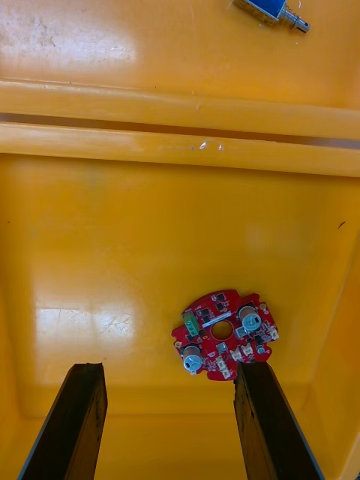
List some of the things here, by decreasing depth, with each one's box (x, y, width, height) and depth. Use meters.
- red circuit board: [172, 290, 106, 91]; 0.247 m
- yellow plastic bin: [0, 0, 360, 480]; 0.153 m

